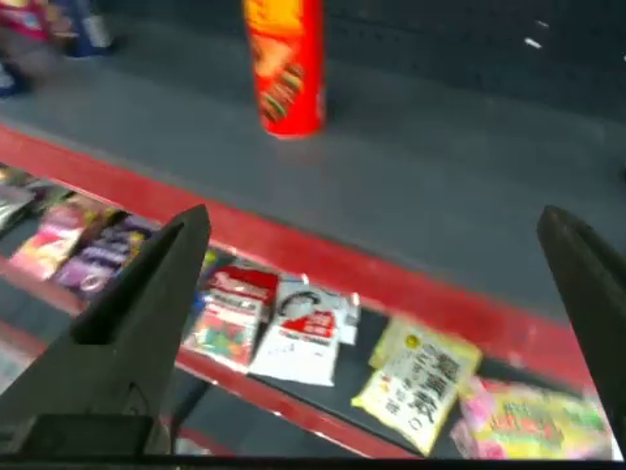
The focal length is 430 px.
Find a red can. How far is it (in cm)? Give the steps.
Position in the image: (284, 65)
Edge pixels: (253, 69), (322, 67)
Size in pixels = √((322 - 253)² + (69 - 67)²) = 69 px
Actual size ≈ 6.3 cm
Distance from the camera = focal length · actual size / size in pixels = 430 · 6.3 / 69 = 39.3 cm
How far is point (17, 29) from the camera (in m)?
0.628
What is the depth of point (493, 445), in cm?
55.8
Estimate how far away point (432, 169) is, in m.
0.406
